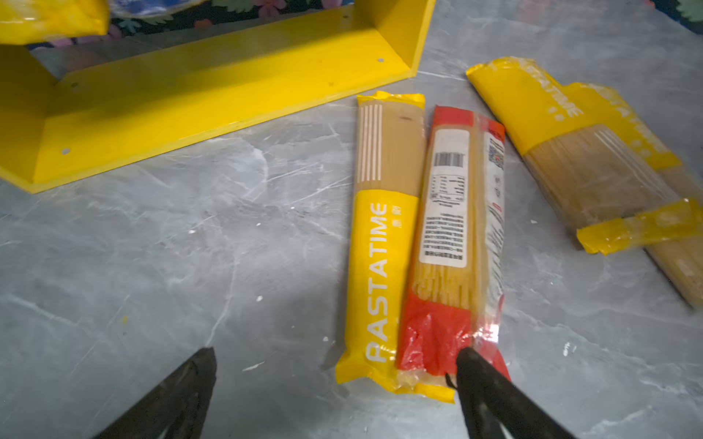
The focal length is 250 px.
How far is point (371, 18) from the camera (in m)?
0.406
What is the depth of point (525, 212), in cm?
26.3
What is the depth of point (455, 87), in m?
0.356
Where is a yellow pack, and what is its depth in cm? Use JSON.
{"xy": [49, 19], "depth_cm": 15.0}
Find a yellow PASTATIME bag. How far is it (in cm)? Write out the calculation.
Pixel: (391, 142)
Edge pixels: (366, 96), (395, 392)
Apparent span = √((395 − 366)² + (392 − 96)²) = 297 px
True span ≈ 29.7 cm
Distance from the camera = focal length × true span ÷ apparent span = 250 × 29.7 ÷ 297 = 25.0 cm
